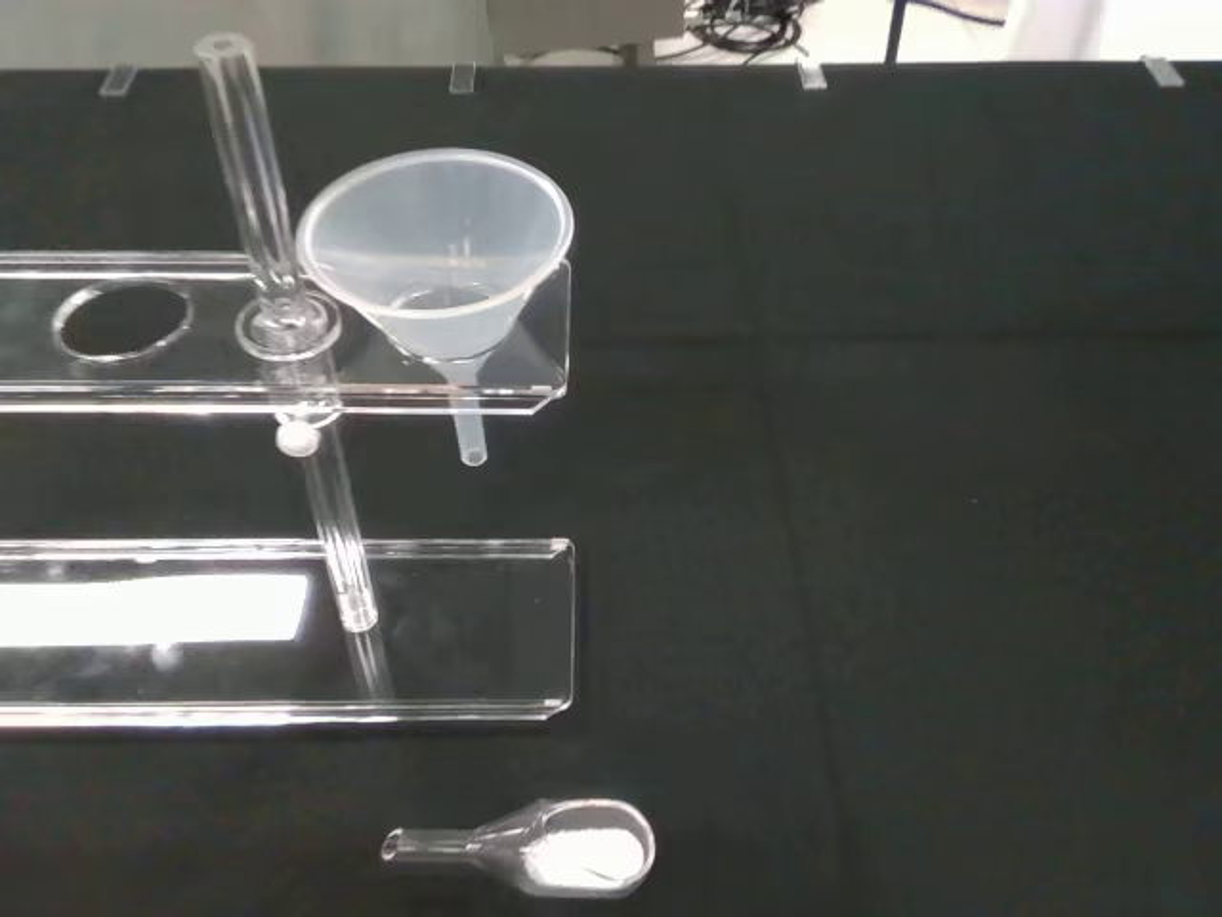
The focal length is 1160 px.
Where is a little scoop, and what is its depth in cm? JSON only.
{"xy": [562, 849], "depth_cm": 45.4}
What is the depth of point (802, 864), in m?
0.47
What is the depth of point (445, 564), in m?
0.57
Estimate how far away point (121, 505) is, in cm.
59.1
